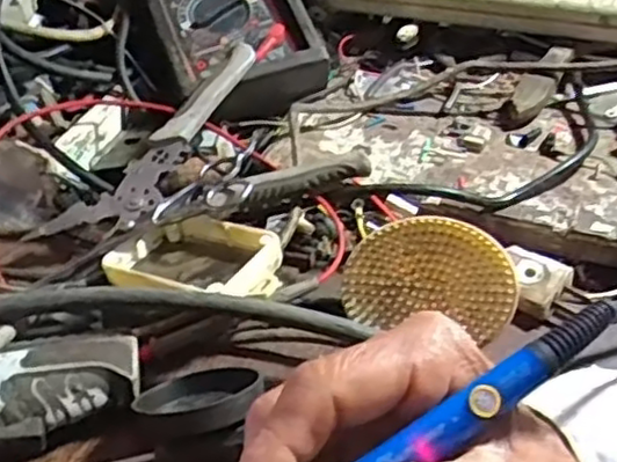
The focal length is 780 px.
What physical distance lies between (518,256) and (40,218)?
0.303 meters

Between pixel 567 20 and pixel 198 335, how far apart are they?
395 millimetres

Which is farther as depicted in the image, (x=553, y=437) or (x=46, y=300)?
(x=46, y=300)

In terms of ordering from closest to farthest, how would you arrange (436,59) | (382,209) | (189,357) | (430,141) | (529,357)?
(529,357) → (189,357) → (382,209) → (430,141) → (436,59)

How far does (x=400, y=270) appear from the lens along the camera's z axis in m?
0.437

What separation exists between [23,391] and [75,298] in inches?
1.92

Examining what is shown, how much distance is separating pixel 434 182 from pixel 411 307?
113 mm

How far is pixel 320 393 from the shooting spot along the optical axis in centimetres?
23.0

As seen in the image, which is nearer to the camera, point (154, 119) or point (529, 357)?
point (529, 357)

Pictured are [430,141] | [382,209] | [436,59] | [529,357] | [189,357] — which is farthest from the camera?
[436,59]

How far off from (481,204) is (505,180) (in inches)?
1.68

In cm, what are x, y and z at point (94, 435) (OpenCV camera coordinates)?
(-10.2, 9.8, 38.4)

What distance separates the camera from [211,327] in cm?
42.4

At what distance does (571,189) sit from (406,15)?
233 mm

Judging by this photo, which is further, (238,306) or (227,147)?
(227,147)

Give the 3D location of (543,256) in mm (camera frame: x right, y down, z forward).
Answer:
(139, 15, 461)

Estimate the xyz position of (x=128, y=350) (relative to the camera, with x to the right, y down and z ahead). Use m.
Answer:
(-0.086, 0.057, 0.382)

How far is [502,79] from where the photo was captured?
62.3cm

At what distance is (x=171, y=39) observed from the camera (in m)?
0.568

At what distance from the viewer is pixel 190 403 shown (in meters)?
0.391

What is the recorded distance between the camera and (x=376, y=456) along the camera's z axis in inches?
9.13

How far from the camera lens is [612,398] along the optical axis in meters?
0.291

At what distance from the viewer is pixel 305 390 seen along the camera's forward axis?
231 mm
